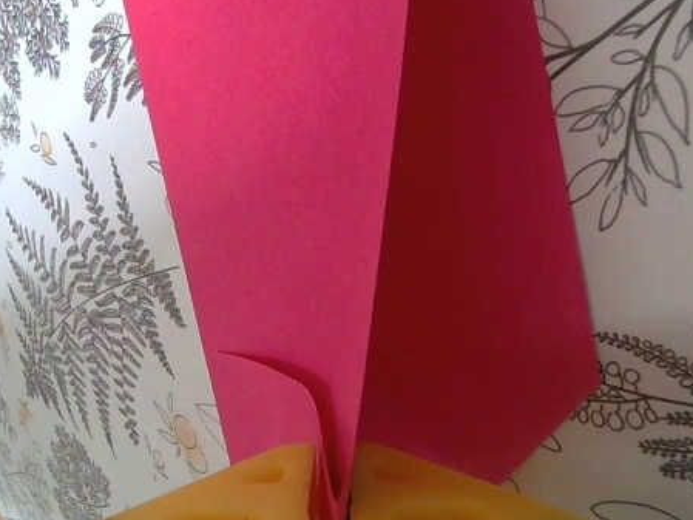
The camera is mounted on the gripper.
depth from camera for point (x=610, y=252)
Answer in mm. It's 77 millimetres away.
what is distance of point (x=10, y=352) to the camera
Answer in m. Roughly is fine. 0.27 metres.
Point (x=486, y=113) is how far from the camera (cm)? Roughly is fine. I'd estimate 8 centimetres.
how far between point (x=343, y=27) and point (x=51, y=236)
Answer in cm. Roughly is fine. I get 15 centimetres.
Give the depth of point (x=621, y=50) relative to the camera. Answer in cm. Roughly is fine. 7 centimetres or so.
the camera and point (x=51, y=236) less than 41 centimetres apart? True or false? true
